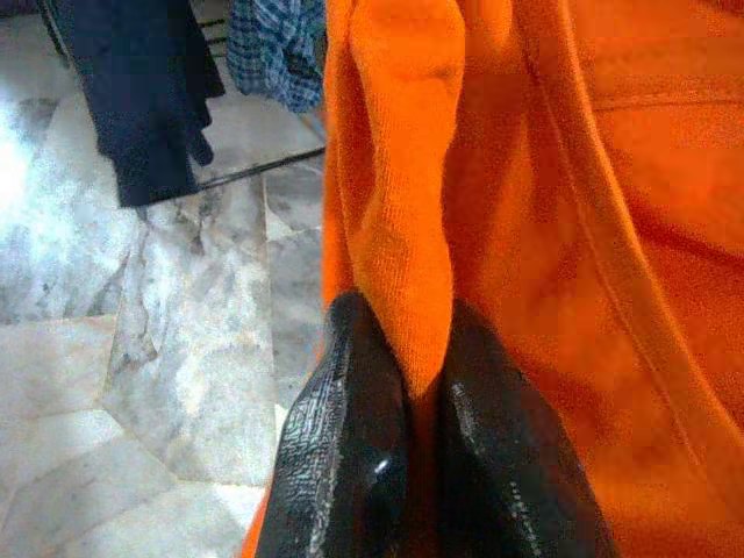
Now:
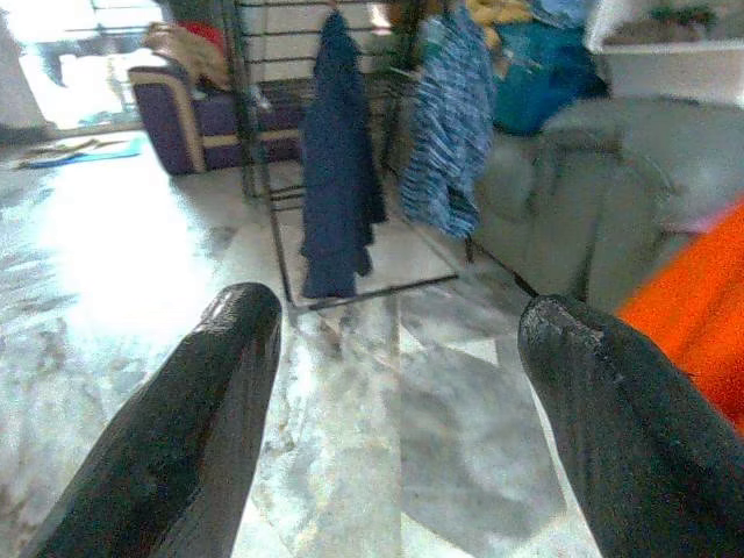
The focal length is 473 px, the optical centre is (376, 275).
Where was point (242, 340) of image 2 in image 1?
on the gripper
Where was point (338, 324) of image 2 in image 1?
[197, 214]
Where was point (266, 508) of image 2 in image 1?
[132, 424]
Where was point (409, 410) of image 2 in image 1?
[280, 301]
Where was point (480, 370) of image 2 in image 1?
hidden
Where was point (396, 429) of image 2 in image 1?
[267, 322]
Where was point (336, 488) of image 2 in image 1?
[207, 391]
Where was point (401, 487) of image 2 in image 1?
[275, 381]
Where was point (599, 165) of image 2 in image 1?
hidden
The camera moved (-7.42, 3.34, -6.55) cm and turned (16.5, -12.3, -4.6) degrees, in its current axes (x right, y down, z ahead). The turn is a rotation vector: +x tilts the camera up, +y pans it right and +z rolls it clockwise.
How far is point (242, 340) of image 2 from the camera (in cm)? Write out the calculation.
In image 1: it moves with the camera, so can't triangulate
Depth ≈ 7.8 cm
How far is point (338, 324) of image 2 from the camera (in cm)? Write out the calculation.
In image 1: (197, 214)
Lens distortion: small
With the camera's turn undone = (197, 214) rotated by (-16.5, 12.3, 4.6) degrees = (306, 342)
Shift in x = 306 − 338 = -32 px
Pixels from centre = 306 − 376 = -70 px
Depth = (focal length × move right − pixels from centre × move ahead) / shift = (473 × (-7.42) − (-70) × (-6.55)) / (-32) = (-3509.66 − 458.5) / (-32) = -3968.16 / (-32) = 124.0 cm
